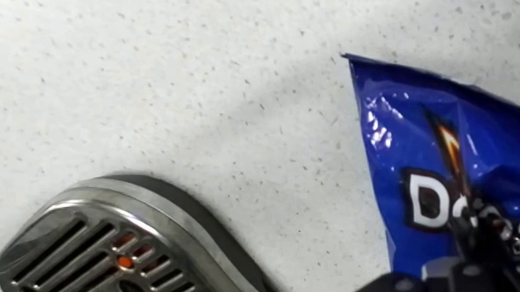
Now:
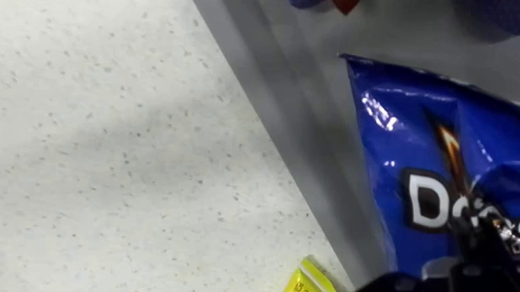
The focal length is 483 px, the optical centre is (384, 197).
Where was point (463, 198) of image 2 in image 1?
moved
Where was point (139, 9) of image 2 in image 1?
out of view
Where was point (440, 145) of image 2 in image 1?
moved
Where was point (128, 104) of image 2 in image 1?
out of view
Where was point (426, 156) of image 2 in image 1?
moved
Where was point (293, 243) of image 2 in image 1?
out of view
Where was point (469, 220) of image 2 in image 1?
moved
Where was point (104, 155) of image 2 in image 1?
hidden
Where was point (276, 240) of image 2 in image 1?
out of view
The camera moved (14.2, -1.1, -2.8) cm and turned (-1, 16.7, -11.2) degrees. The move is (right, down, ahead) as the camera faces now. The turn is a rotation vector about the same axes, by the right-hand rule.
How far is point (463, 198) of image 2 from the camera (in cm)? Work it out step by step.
Match in image 1: it moved, so can't triangulate
Estimated depth ≈ 16.0 cm
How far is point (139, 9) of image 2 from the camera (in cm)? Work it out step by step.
Match in image 1: out of view, so can't triangulate
Estimated depth ≈ 22.1 cm
